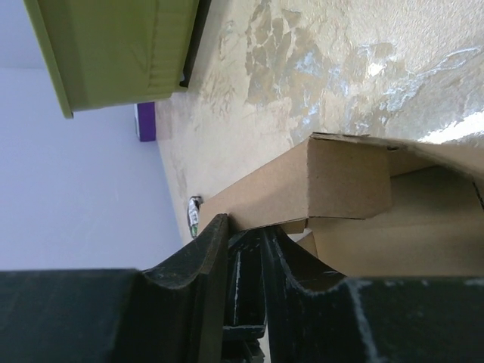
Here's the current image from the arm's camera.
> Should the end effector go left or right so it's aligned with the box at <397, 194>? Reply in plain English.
Right!
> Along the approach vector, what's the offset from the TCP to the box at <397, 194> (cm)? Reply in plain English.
1.3 cm along the approach axis.
